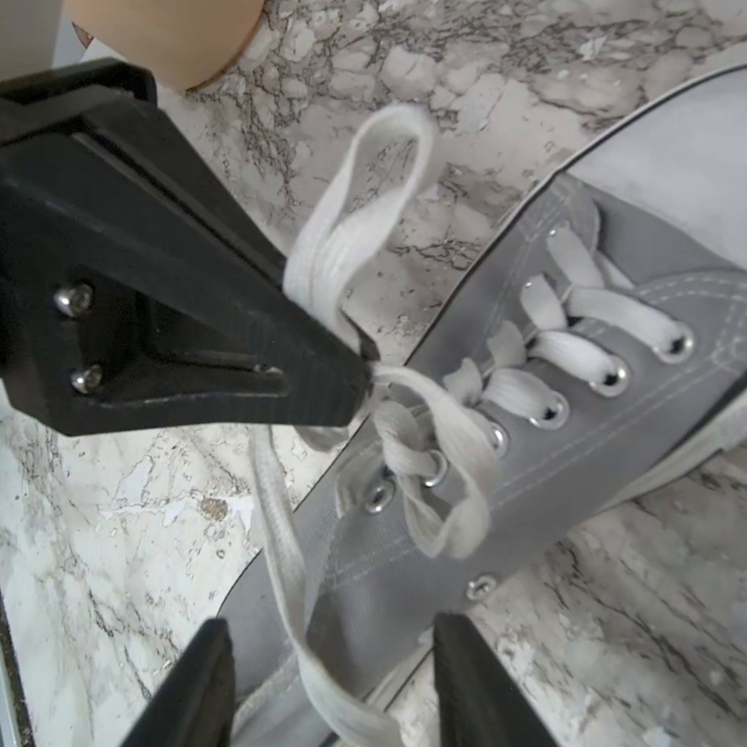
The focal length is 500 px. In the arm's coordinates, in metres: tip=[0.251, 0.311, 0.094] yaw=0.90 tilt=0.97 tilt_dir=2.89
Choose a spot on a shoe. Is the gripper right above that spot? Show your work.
Shoe: pixel (607, 403)
Spot straight below the gripper: (398, 636)
Gap right in the picture: about 0.056 m
Gap up in the picture: about 0.051 m
Picture right, in the arm's axes = (cos(yaw), sin(yaw)) = (cos(0.90), sin(0.90)) = (0.622, 0.783)
Picture up, in the arm's axes = (-sin(yaw), cos(yaw)) = (-0.783, 0.622)
Move = gap right * picture right + gap up * picture up = 0.056 * (0.622, 0.783) + 0.051 * (-0.783, 0.622) = (-0.005, 0.076) m
Target = tip + move = (0.251, 0.311) + (-0.005, 0.076) = (0.246, 0.387) m
Distance to move = sqrt((-0.005)^2 + 0.076^2) = 0.076 m
Lined up (within 0.02 m)? 0.076 >= 0.02, so no
